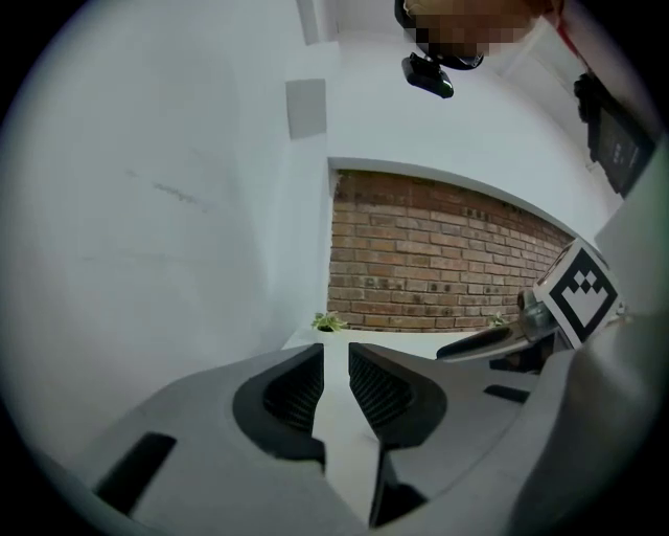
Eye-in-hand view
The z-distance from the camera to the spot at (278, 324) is 51.6 cm.
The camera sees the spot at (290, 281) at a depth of 51.6 cm.
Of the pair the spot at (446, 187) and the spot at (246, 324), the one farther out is the spot at (446, 187).
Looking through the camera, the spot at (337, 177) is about 71.1 cm away.
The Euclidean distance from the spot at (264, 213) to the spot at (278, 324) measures 37.3 cm.
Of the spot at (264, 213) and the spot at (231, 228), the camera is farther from the spot at (264, 213).
